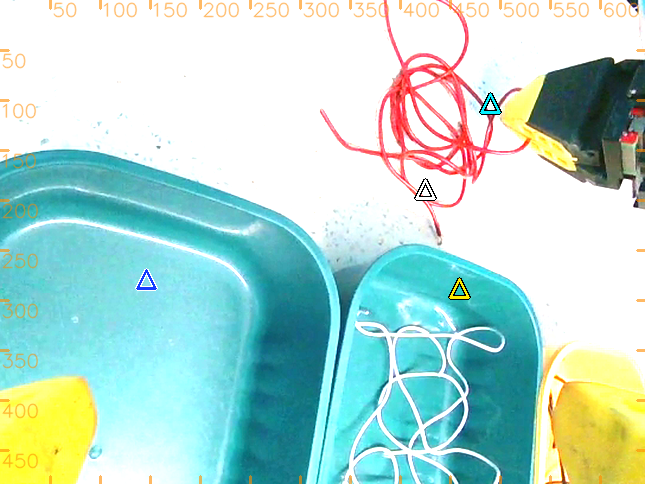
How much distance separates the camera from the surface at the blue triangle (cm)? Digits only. 23.3
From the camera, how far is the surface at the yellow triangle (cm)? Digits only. 31.2
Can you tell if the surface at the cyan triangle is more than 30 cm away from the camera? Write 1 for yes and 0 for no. 1
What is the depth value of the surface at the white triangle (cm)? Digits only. 35.6
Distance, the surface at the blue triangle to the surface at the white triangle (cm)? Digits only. 21.7
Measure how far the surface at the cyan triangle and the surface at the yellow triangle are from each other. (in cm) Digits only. 19.3
